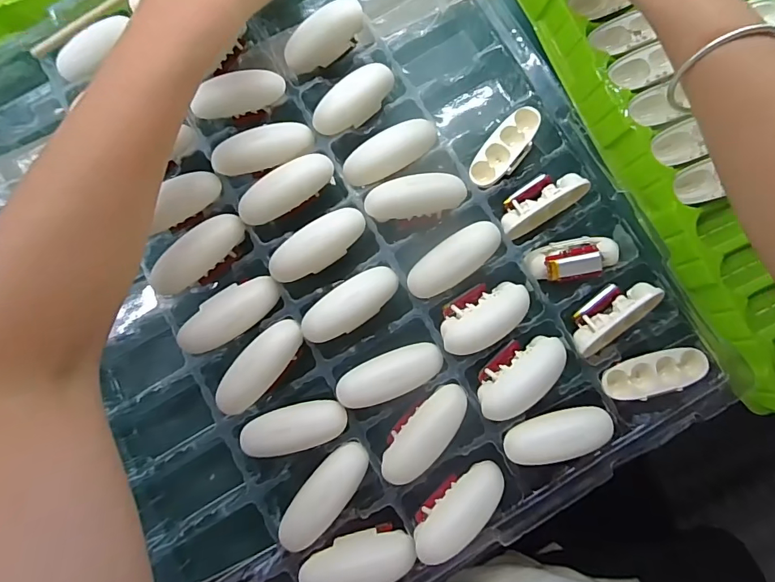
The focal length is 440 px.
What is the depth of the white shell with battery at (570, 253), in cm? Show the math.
Opposite edges: (526, 268), (619, 249)
Real size: about 6.3 cm
Apparent size = sqrt((619 - 526)^2 + (268 - 249)^2) = 95 px
Distance from the camera = focal length * real size / apparent size = 440 * 6.3 / 95 = 29.2 cm
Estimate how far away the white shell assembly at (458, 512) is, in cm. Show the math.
Opposite edges: (416, 553), (503, 475)
Real size: about 7.0 cm
Apparent size = sqrt((503 - 416)^2 + (553 - 475)^2) = 117 px
Distance from the camera = focal length * real size / apparent size = 440 * 7.0 / 117 = 26.3 cm
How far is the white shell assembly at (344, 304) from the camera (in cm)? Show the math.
Opposite edges: (304, 337), (396, 274)
Real size: about 7.2 cm
Apparent size = sqrt((396 - 304)^2 + (337 - 274)^2) = 112 px
Distance from the camera = focal length * real size / apparent size = 440 * 7.2 / 112 = 28.3 cm
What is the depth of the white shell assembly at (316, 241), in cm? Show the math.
Opposite edges: (271, 275), (364, 216)
Real size: about 7.1 cm
Apparent size = sqrt((364 - 271)^2 + (275 - 216)^2) = 110 px
Distance from the camera = focal length * real size / apparent size = 440 * 7.1 / 110 = 28.4 cm
